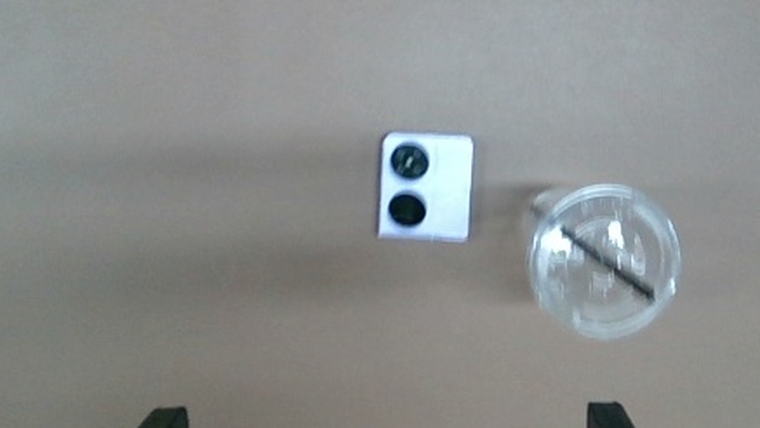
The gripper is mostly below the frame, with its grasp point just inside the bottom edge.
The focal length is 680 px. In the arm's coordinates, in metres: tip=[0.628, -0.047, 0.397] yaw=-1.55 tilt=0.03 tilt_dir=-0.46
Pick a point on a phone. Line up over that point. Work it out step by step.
Phone: pixel (425, 190)
Where the gripper would land: (410, 198)
Gap right in the picture ≈ 0.012 m
Gap up in the picture ≈ 0.006 m
Picture right, in the arm's axes = (cos(yaw), sin(yaw)) = (cos(-1.55), sin(-1.55)) = (0.021, -1.000)
Picture up, in the arm's axes = (-sin(yaw), cos(yaw)) = (1.000, 0.021)
Move = gap right × picture right + gap up × picture up = 0.012 × (0.021, -1.000) + 0.006 × (1.000, 0.021) = (0.006, -0.012) m
Target = tip + move = (0.628, -0.047) + (0.006, -0.012) = (0.634, -0.059) m
Length of the move = √(0.006² + (-0.012)²) = 0.013 m
Lined up before moving (within 0.02 m)? 0.013 < 0.02, so yes
